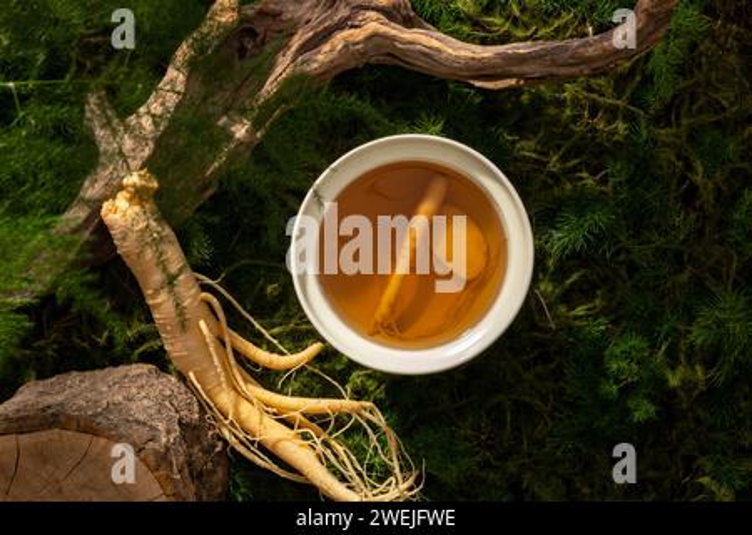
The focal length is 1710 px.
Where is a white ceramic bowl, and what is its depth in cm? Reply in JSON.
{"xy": [508, 283], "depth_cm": 80.2}
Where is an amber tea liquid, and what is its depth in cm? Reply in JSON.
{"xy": [416, 288], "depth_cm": 82.7}
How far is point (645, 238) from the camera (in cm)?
85.9
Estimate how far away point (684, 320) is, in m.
0.857
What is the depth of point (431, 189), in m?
0.822
